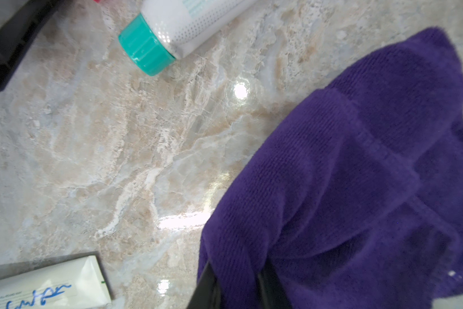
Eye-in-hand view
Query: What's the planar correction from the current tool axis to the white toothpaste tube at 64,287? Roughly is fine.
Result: Left by 18 cm / down by 11 cm.
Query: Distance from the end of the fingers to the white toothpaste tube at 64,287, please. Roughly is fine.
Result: 21 cm.
